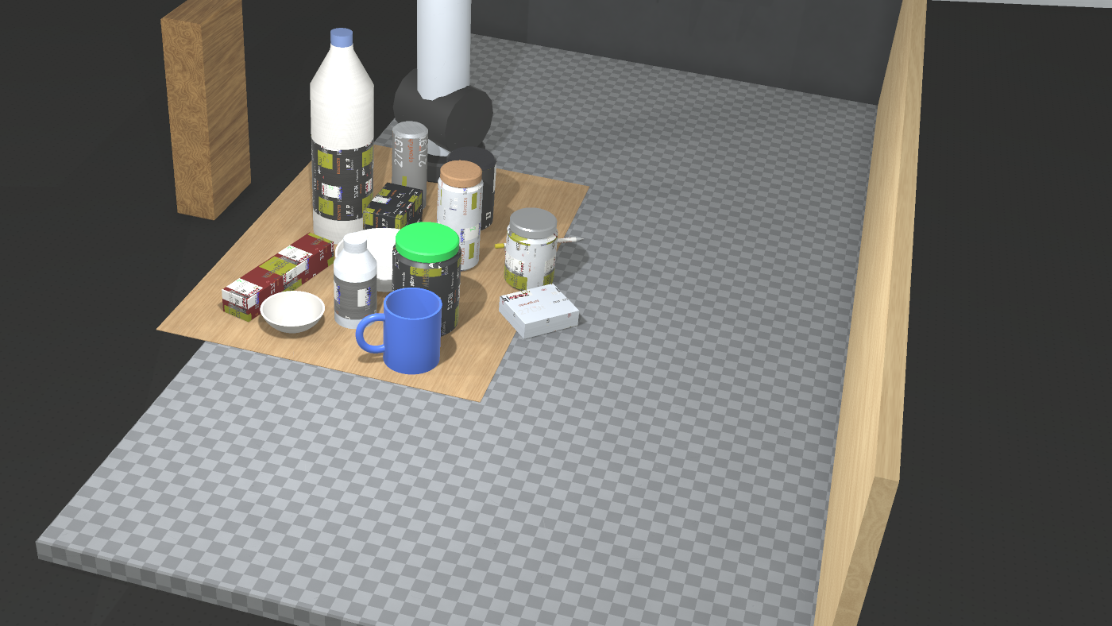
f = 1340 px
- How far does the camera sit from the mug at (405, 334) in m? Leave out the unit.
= 1.67
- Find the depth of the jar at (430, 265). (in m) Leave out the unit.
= 1.71
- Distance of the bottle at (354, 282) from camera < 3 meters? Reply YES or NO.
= YES
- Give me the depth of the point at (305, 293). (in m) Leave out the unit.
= 1.79
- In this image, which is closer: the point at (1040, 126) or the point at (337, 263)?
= point at (337, 263)
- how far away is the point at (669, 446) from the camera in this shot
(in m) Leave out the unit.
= 1.63
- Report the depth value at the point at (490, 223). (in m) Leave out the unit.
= 2.03
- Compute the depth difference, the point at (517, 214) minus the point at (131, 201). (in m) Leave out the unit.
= -1.44
